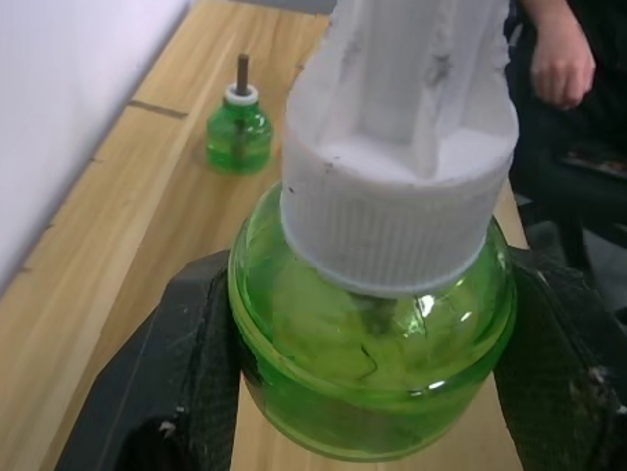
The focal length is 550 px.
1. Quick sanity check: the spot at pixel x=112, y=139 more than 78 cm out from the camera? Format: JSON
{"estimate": false}
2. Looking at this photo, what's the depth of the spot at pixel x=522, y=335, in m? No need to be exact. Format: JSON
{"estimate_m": 0.08}
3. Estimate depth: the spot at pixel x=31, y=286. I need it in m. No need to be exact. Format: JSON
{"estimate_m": 0.28}
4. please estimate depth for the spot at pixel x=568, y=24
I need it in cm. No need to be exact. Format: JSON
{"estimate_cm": 88}
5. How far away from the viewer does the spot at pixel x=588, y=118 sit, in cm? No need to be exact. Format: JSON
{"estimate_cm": 91}
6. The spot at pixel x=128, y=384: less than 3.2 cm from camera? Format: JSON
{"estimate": false}
